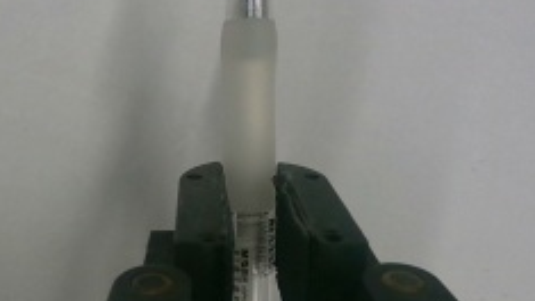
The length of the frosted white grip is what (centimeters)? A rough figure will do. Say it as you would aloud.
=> Three centimetres
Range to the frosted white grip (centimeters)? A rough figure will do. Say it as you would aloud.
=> Eight centimetres
